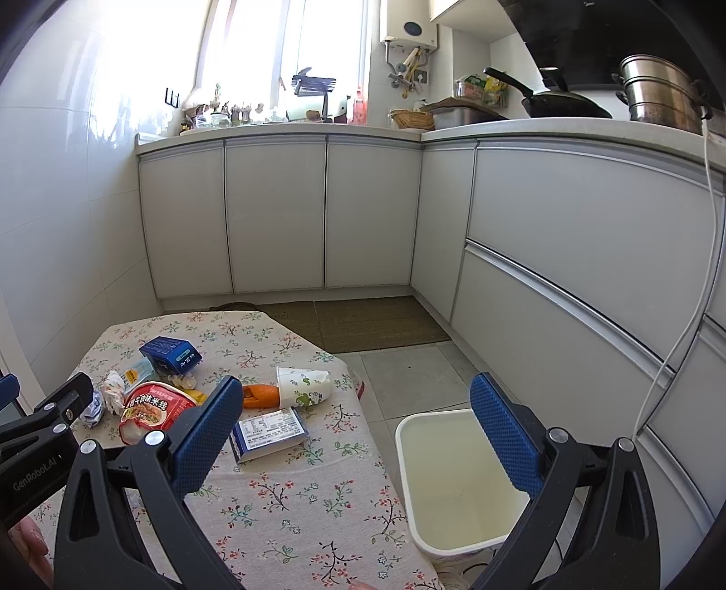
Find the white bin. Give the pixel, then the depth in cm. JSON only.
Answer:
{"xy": [454, 481], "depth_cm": 46.1}

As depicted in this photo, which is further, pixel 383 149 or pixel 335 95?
pixel 335 95

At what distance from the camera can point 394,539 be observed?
214mm

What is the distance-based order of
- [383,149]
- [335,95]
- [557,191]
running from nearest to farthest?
[557,191] → [383,149] → [335,95]

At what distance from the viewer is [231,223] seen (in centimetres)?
100.4

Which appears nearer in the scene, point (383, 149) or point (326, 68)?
point (383, 149)

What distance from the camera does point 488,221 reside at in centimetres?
71.6

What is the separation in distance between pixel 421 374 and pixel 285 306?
675 millimetres

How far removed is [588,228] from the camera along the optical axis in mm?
395

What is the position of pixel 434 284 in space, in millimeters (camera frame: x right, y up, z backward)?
(302, 62, -1082)

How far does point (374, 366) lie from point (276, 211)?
687 mm

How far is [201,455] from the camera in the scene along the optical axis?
0.068 metres

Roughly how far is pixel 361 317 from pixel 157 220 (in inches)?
38.29

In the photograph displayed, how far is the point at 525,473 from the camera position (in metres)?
0.060

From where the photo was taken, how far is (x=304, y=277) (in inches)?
46.56

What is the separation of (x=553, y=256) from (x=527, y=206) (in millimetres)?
144

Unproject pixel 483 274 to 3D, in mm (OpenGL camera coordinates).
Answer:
(370, 75, -762)

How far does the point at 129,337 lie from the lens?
0.483 m
